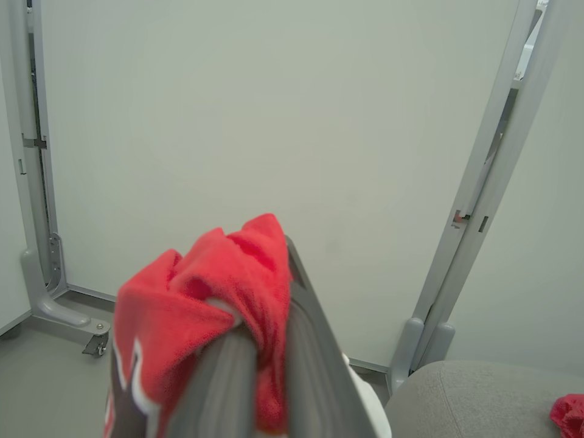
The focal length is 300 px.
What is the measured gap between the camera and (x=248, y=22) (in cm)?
57.8

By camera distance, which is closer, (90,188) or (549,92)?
(549,92)

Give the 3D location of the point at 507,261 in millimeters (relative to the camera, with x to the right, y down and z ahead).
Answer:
(451, 90, 661)

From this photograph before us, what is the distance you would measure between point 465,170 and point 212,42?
55.7 centimetres

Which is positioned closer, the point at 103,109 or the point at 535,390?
the point at 535,390

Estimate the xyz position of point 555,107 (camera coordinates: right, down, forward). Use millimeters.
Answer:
(462, -195, 566)

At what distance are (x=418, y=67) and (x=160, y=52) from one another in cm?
50.4

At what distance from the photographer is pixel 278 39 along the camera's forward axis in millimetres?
582

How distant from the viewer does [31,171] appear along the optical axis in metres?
0.700

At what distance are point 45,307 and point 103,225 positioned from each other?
0.266 metres

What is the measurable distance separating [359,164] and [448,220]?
22.0cm

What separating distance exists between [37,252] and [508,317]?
3.785 feet

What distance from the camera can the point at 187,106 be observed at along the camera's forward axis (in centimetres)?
64.9

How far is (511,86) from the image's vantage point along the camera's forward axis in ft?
1.852

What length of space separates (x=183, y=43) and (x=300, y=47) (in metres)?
0.237

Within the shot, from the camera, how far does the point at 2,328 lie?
63.4 cm

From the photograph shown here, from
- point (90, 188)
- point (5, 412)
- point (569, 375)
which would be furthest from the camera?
point (90, 188)

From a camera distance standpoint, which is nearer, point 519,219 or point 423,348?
point 519,219

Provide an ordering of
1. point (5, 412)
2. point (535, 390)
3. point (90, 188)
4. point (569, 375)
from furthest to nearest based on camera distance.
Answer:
point (90, 188), point (5, 412), point (569, 375), point (535, 390)

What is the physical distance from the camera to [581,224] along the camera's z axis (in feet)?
2.020

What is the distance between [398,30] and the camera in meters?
0.559

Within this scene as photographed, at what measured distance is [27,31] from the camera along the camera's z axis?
2.014 feet

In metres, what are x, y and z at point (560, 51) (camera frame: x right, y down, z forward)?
(0.449, -0.280, 0.539)
